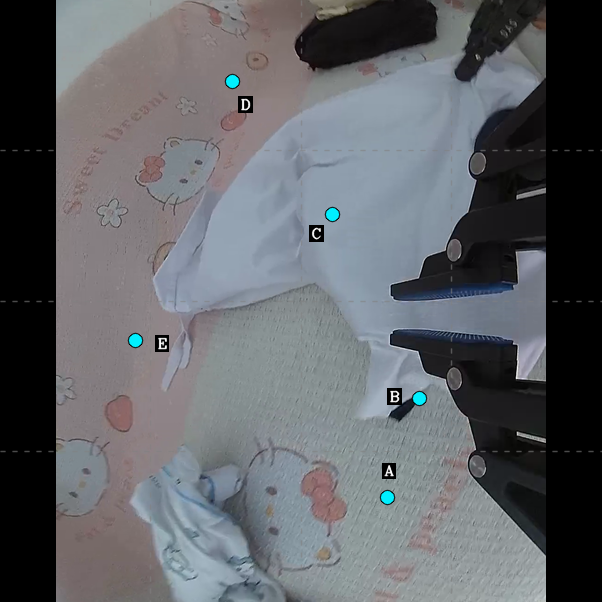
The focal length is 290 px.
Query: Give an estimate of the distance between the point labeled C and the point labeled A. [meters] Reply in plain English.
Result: About 0.206 meters.
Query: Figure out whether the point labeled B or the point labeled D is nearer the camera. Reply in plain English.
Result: It looks like the point labeled B is nearer.
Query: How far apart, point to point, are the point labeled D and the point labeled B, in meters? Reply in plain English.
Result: Straight line: 0.750 meters.
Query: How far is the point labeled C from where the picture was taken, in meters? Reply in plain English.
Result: Somewhere near 0.207 meters.
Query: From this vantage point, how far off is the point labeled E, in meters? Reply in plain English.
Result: Around 0.421 meters.
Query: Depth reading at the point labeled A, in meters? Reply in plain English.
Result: Maybe 0.153 meters.
